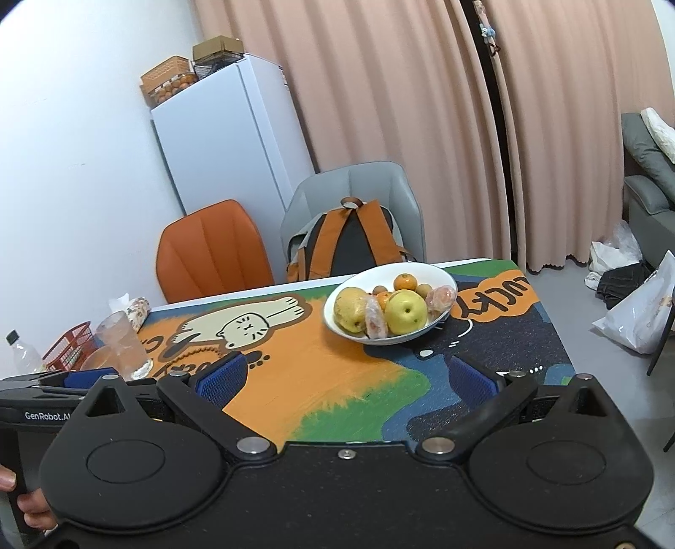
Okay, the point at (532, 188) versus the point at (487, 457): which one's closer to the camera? the point at (487, 457)
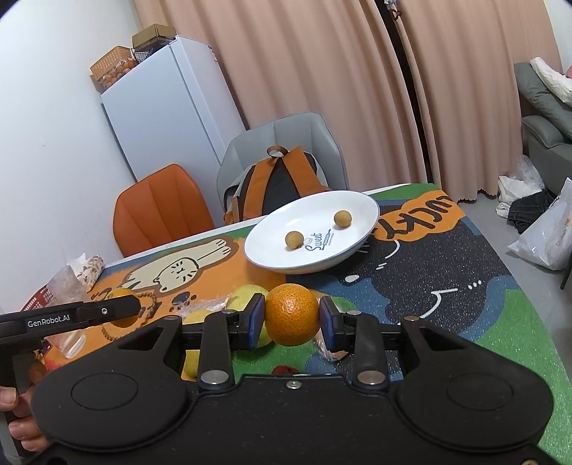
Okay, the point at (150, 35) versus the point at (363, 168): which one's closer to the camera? the point at (150, 35)
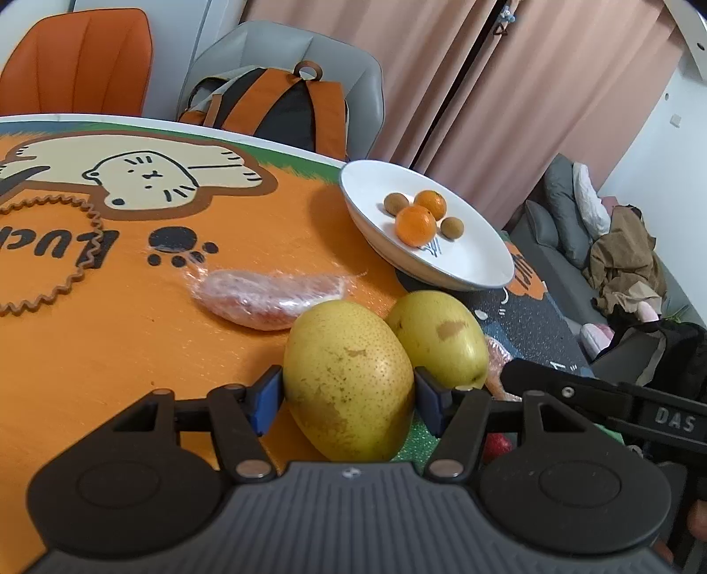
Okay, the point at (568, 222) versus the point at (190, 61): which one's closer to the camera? the point at (190, 61)
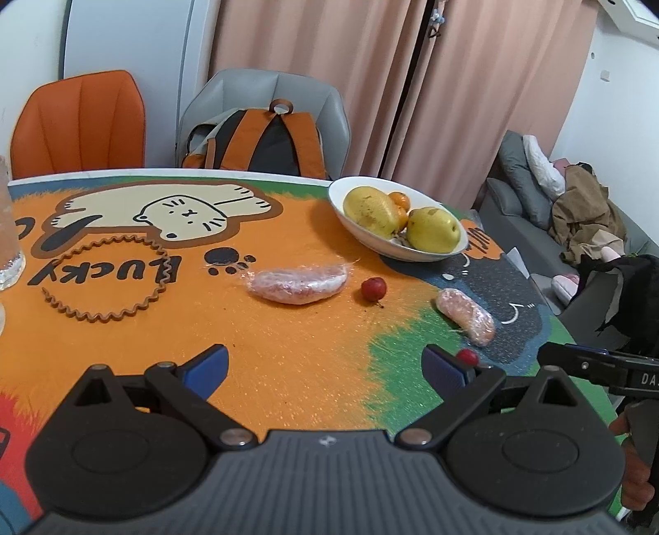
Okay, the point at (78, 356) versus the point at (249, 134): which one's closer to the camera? the point at (78, 356)
